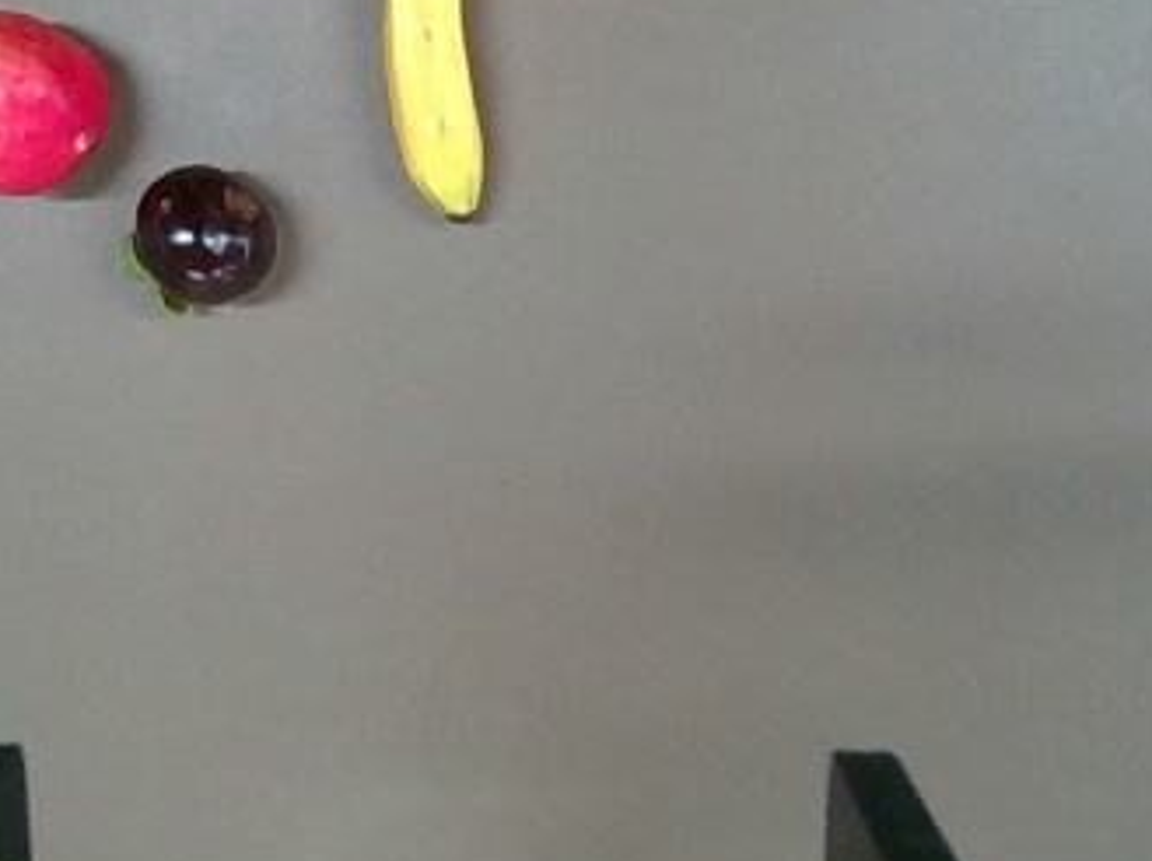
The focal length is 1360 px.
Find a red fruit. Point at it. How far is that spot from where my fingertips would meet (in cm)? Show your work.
Where the fingertips would meet: at (426, 822), depth ≈ 16.4 cm
Red fruit: at (5, 92), depth ≈ 54.7 cm
Ahead = object depth - fingertip depth = 54.7 - 16.4 = 38.3 cm
Right of the fingertips ≈ -19.4 cm
Down from the fingertips ≈ -15.0 cm
Distance = √(ahead² + right² + down²) = √(38.3² + (-19.4)² + (-15.0)²) = 45.5 cm
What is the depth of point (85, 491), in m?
0.63
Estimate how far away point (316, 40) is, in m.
0.61
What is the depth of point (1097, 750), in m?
0.64
